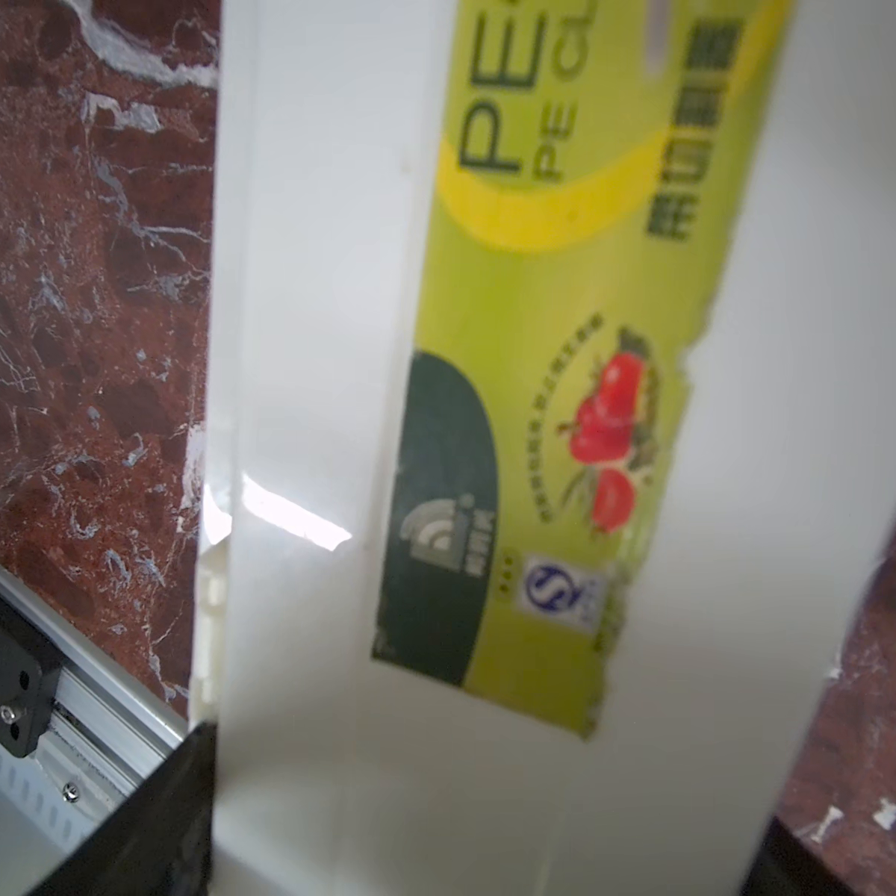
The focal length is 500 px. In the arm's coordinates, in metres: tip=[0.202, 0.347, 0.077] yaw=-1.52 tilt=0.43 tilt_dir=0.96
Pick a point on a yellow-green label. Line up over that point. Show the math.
Yellow-green label: at (603, 101)
Where the gripper would land: (461, 741)
Gap right in the picture ≈ 0.021 m
Gap up in the picture ≈ 0.089 m
Picture right, in the arm's axes = (cos(yaw), sin(yaw)) = (cos(-1.52), sin(-1.52)) = (0.051, -0.999)
Picture up, in the arm's axes = (-sin(yaw), cos(yaw)) = (0.999, 0.051)
Move = gap right × picture right + gap up × picture up = 0.021 × (0.051, -0.999) + 0.089 × (0.999, 0.051) = (0.090, -0.016) m
Goal = tip + move = (0.202, 0.347) + (0.090, -0.016) = (0.292, 0.331) m
Distance to move = √(0.090² + (-0.016)²) = 0.091 m
Lined up before moving (within 0.02 m)? 0.091 ≥ 0.02, so no
